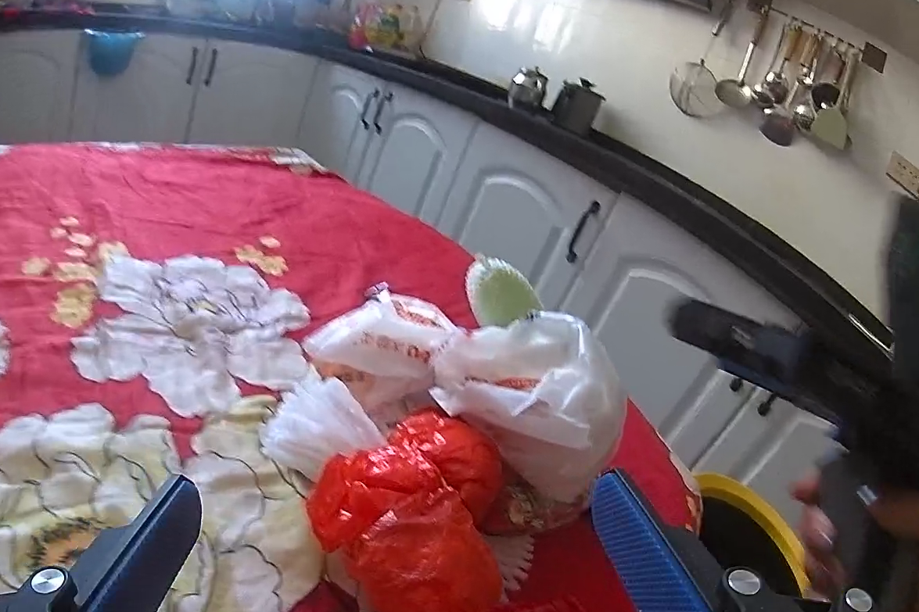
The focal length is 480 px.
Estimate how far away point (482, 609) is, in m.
0.140
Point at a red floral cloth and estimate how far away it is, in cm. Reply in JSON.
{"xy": [62, 412], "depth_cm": 19.7}
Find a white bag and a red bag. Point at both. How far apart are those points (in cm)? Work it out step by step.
White bag: at (536, 384), depth ≈ 18.3 cm
Red bag: at (467, 458), depth ≈ 18.4 cm
Difference in the image plane ≈ 4.0 cm
Depth difference = 18.4 - 18.3 = 0.1 cm
Distance = sqrt(difference in the image plane^2 + depth difference^2) = sqrt(4.0^2 + 0.1^2) = 4.0 cm
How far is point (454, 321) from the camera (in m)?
0.413
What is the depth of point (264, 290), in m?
0.353
